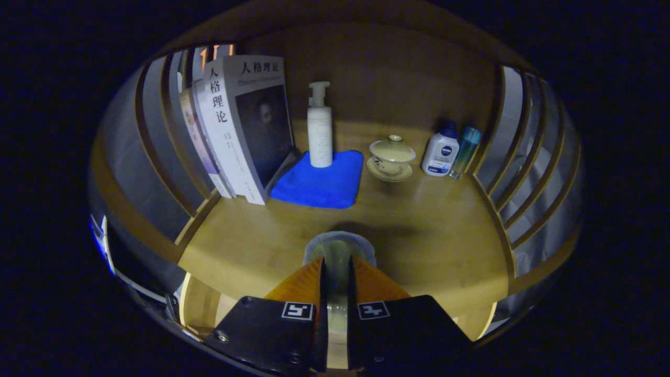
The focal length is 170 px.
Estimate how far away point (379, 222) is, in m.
0.232
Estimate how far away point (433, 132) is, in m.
0.278
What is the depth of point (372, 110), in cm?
27.2
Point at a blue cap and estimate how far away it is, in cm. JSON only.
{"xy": [471, 134], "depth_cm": 22.6}
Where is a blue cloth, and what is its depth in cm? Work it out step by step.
Pixel: (322, 187)
Endpoints: (282, 176), (359, 180)
Apparent size = √((359 - 282)² + (180 - 176)²) = 77 px
Real size ≈ 12.9 cm
Depth = focal length × real size / apparent size = 170 × 12.9 / 77 = 28.5 cm
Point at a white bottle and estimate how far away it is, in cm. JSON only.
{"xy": [443, 144], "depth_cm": 25.9}
